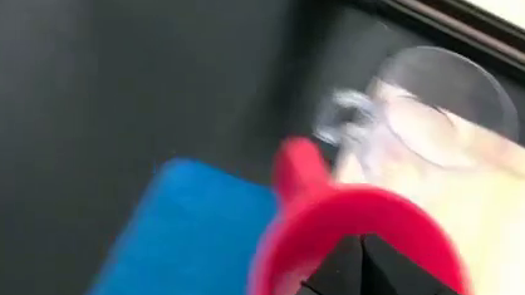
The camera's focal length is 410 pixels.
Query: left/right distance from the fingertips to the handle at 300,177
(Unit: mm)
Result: 19 mm to the left
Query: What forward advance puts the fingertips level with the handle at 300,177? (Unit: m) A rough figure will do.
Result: 0.07 m
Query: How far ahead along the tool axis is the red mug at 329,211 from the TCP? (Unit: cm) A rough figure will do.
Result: 6 cm
